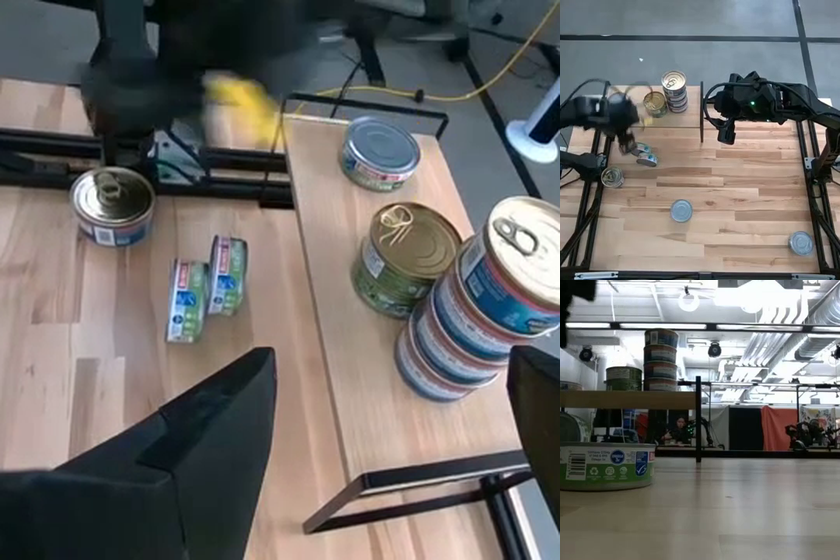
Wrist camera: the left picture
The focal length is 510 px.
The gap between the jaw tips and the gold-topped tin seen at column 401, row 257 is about 31 centimeters.
